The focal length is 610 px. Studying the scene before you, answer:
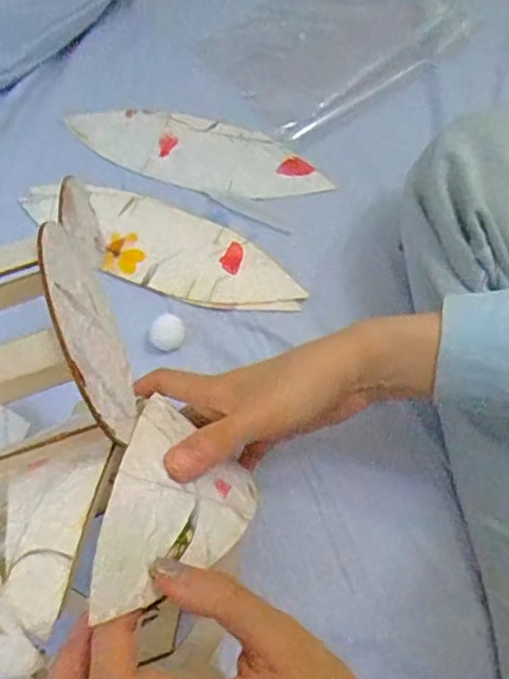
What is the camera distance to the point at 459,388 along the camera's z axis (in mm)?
351

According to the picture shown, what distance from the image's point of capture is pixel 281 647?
25.3 cm

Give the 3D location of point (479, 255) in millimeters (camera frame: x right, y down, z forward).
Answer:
(149, -55, 402)

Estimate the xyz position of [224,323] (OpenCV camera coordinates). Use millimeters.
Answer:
(-26, -14, 520)

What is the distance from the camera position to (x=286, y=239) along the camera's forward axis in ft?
1.821

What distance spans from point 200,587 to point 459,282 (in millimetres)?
270

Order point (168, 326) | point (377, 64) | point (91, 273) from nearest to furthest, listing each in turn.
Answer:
point (91, 273)
point (168, 326)
point (377, 64)

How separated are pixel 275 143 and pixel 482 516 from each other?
386 mm

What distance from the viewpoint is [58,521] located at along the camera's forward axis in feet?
0.851

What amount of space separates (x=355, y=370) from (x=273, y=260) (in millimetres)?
219

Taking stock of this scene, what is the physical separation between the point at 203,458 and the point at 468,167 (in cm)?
27.5

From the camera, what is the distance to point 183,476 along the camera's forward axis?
0.290 meters

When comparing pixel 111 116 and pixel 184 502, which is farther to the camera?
pixel 111 116

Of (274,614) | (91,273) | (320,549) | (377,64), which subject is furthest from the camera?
(377,64)

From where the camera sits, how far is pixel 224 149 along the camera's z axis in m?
0.597

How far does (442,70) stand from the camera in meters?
0.650

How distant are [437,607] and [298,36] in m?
0.569

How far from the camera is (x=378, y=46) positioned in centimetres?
64.3

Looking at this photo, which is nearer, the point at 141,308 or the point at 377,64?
the point at 141,308

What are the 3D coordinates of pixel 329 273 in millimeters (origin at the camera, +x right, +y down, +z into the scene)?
(66, -57, 533)

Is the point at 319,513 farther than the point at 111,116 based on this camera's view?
No

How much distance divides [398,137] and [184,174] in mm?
208

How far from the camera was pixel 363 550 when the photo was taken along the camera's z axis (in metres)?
0.447
